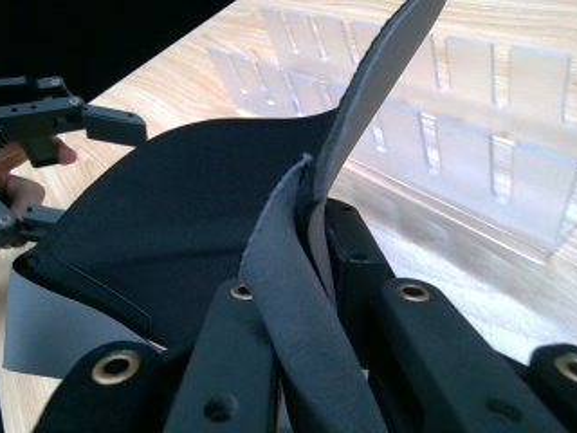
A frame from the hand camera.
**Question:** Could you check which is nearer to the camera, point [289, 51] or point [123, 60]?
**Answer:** point [289, 51]

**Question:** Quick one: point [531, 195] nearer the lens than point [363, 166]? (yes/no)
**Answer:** yes

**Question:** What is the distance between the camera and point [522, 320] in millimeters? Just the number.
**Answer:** 188

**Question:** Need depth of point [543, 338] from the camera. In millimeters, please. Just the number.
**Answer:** 181

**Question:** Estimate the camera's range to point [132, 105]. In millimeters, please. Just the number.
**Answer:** 462

